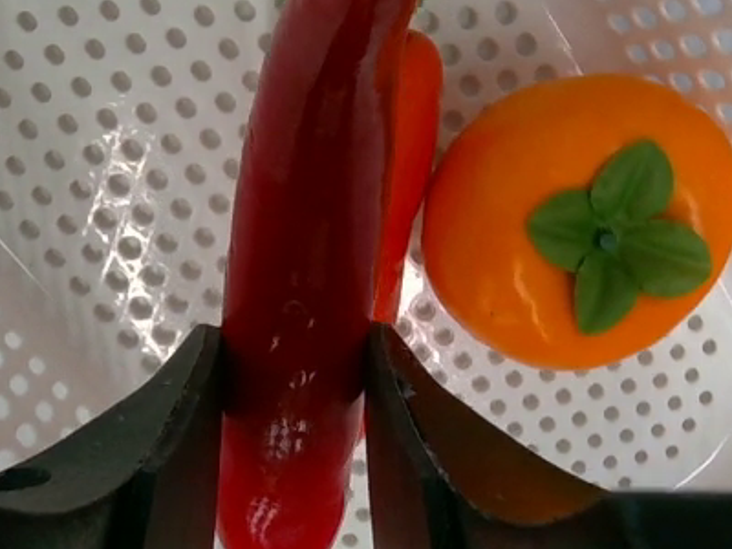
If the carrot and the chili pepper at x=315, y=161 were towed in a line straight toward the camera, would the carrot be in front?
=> no
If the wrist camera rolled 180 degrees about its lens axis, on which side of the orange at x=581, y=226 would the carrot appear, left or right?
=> right
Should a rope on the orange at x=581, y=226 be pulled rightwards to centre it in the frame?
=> no
